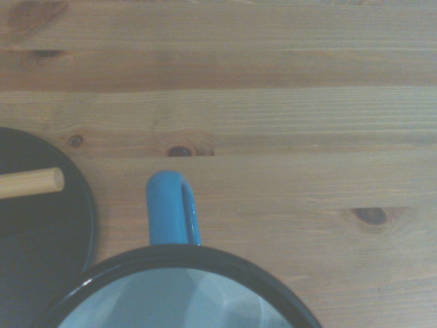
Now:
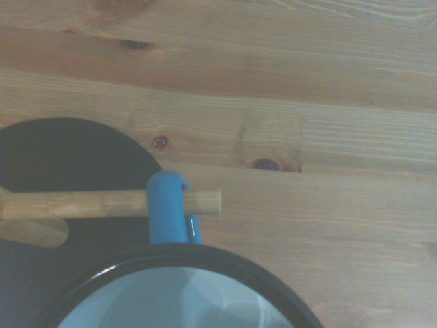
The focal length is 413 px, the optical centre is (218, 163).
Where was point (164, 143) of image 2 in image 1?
[80, 141]
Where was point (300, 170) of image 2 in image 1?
[212, 153]
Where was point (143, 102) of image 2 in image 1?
[57, 106]
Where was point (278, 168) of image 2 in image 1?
[191, 154]
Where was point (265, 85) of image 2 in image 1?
[175, 78]
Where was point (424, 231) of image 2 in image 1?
[336, 199]
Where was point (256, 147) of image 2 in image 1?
[169, 137]
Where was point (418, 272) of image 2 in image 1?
[332, 237]
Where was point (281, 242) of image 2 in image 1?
[197, 222]
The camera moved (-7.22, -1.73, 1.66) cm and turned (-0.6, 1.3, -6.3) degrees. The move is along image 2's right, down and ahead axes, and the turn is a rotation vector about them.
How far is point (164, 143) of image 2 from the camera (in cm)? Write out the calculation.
In image 1: (80, 141)
Lens distortion: small
Corrected for the turn = (80, 141) rotated by (0.6, -1.3, 6.3) degrees = (73, 121)
Parallax in x = 73 - 164 = -91 px
Pixels from centre = 73 - 218 = -145 px
Depth = (focal length · move right - pixels from centre · move ahead) / parallax = (413 · (-7.22) - (-145) · 1.66) / (-91) = (-2981.86 - (-240.7)) / (-91) = -2741.16 / (-91) = 30.1 cm
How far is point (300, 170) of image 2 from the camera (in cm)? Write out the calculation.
In image 1: (212, 153)
Lens distortion: small
Corrected for the turn = (212, 153) rotated by (0.6, -1.3, 6.3) degrees = (204, 148)
Parallax in x = 204 - 300 = -96 px
Pixels from centre = 204 - 218 = -14 px
Depth = (focal length · move right - pixels from centre · move ahead) / parallax = (413 · (-7.22) - (-14) · 1.66) / (-96) = (-2981.86 - (-23.24)) / (-96) = -2958.62 / (-96) = 30.8 cm
